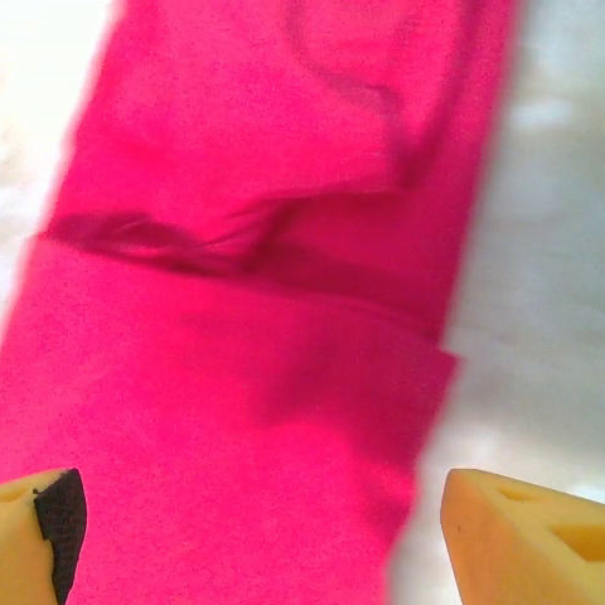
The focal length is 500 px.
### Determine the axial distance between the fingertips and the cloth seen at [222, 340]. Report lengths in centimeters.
Around 7.5cm to go.

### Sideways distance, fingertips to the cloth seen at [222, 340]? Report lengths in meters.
Should be 0.013m to the left.

